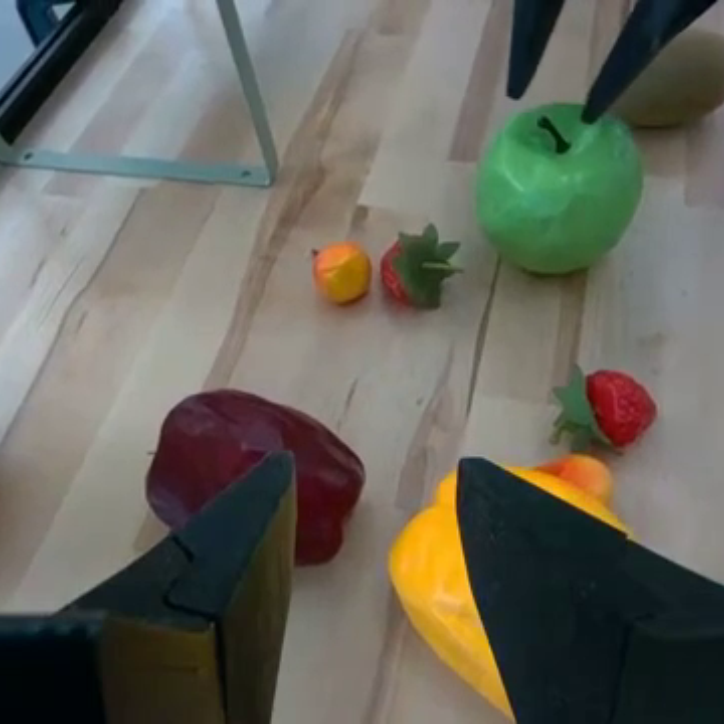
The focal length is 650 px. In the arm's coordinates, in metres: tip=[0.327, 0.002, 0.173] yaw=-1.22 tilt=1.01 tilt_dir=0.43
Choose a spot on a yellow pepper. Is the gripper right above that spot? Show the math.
Yellow pepper: pixel (441, 578)
Where the gripper would land: (399, 691)
Error right in the image: about 0.015 m
Error up in the image: about 0.020 m
Image right, in the arm's axes = (cos(yaw), sin(yaw)) = (cos(-1.22), sin(-1.22)) = (0.344, -0.939)
Image up, in the arm's axes = (-sin(yaw), cos(yaw)) = (0.939, 0.344)
Move = error right * image right + error up * image up = 0.015 * (0.344, -0.939) + 0.020 * (0.939, 0.344) = (0.024, -0.007) m
Goal = tip + move = (0.327, 0.002) + (0.024, -0.007) = (0.351, -0.005) m
Distance to move = sqrt(0.024^2 + (-0.007)^2) = 0.025 m
Lined up (within 0.02 m)? 0.025 >= 0.02, so no
